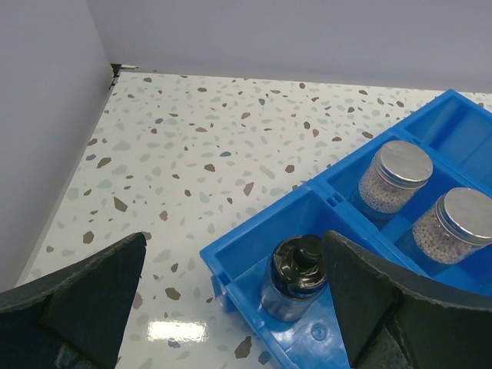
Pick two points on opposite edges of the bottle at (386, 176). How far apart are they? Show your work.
Physical size ≈ 5.8 cm
Opposite edges: (371, 162), (410, 199)
Size in the image = sqrt((410 - 371)^2 + (199 - 162)^2) = 54 px
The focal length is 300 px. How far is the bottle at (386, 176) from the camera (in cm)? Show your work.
Depth = focal length * physical size / size in the image = 300 * 5.8 / 54 = 32.2 cm
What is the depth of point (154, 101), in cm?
57.3
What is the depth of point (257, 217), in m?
0.311
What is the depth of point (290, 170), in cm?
49.3
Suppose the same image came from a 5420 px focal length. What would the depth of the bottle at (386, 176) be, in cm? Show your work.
Depth = focal length * physical size / size in the image = 5420 * 5.8 / 54 = 582.1 cm
